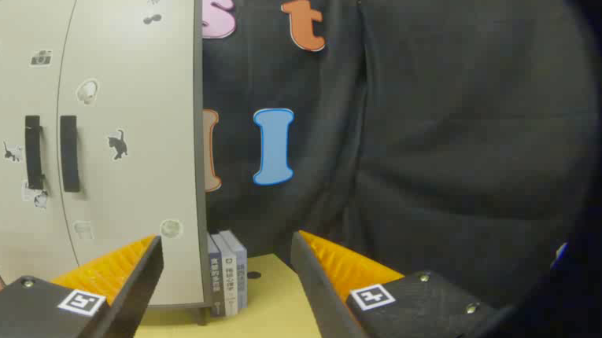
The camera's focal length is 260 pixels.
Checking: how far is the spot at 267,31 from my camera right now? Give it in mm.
Roughly 899 mm.
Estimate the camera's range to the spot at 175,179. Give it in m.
Roughly 0.430 m.
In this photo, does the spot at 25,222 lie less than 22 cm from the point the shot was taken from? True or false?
False.
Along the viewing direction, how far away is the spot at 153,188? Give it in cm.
Roughly 41.0 cm.
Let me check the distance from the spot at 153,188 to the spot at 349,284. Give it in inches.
Roughly 16.7 in.
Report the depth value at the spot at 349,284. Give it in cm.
Roughly 10.7 cm.
